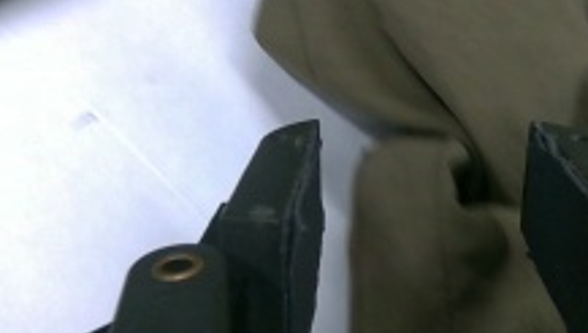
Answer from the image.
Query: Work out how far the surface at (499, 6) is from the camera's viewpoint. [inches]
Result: Somewhere near 5.4 in.
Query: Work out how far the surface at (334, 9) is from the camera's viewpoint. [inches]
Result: Somewhere near 5.6 in.
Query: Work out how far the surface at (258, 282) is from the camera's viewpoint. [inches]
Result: Somewhere near 2.9 in.
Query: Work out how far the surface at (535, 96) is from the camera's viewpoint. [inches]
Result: Somewhere near 5.2 in.
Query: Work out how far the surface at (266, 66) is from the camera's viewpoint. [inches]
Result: Somewhere near 6.5 in.
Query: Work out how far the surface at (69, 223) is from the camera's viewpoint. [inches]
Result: Somewhere near 5.8 in.
